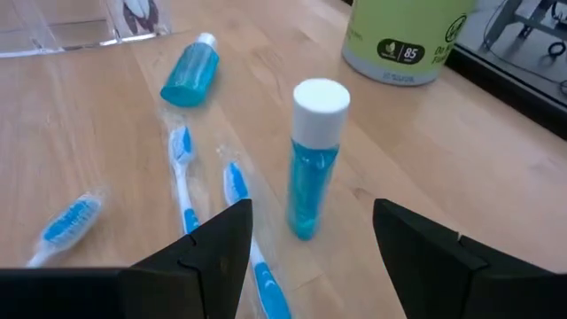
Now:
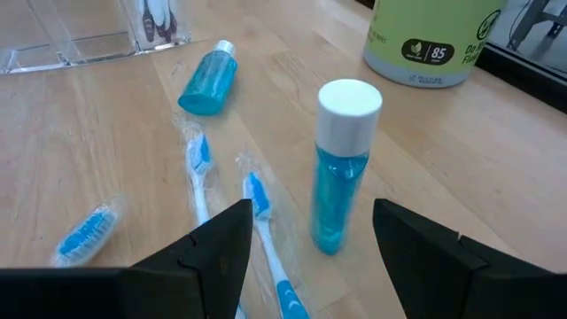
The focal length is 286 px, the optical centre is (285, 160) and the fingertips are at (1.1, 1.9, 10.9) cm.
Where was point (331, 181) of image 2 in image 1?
[304, 172]
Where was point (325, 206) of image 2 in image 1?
[300, 195]
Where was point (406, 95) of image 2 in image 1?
[380, 91]
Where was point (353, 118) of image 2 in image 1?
[323, 114]
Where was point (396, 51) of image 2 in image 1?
[372, 50]
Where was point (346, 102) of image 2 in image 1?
[318, 100]
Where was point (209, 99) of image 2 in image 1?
[191, 91]
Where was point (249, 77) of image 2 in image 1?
[231, 70]
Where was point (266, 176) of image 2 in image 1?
[245, 166]
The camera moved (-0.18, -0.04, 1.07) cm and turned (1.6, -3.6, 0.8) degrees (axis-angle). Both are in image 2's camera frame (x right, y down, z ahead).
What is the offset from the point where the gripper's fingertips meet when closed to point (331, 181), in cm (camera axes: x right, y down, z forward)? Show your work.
In image 1: (304, 172)
Lens distortion: small
With the camera's turn undone = (304, 172) rotated by (-1.6, 3.6, -0.8) degrees = (322, 180)
Parallax in x = 322 - 331 = -9 px, too small to triangulate
Depth by eye ≈ 11.3 cm
Right of the camera = (x - centre x) · depth / focal length = (331 - 285) · 11.3 / 286 = 1.8 cm
Down from the camera = (y - centre y) · depth / focal length = (181 - 160) · 11.3 / 286 = 0.8 cm
Offset = (right, down, depth) - fingertips = (1.8, 0.8, 11.3) - (1.1, 1.9, 10.9) = (0.7, -1.1, 0.4) cm
Would the fingertips close on that exact spot? maybe
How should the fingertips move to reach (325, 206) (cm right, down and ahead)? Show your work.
In image 1: (300, 195)
Lens distortion: small
With the camera's turn undone = (300, 195) rotated by (-1.6, 3.6, -0.8) degrees = (319, 203)
Parallax in x = 319 - 325 = -6 px, too small to triangulate
Depth by eye ≈ 12.6 cm
Right of the camera = (x - centre x) · depth / focal length = (325 - 285) · 12.6 / 286 = 1.8 cm
Down from the camera = (y - centre y) · depth / focal length = (206 - 160) · 12.6 / 286 = 2.0 cm
Offset = (right, down, depth) - fingertips = (1.8, 2.0, 12.6) - (1.1, 1.9, 10.9) = (0.7, 0.1, 1.7) cm
Would the fingertips close on that exact spot? no
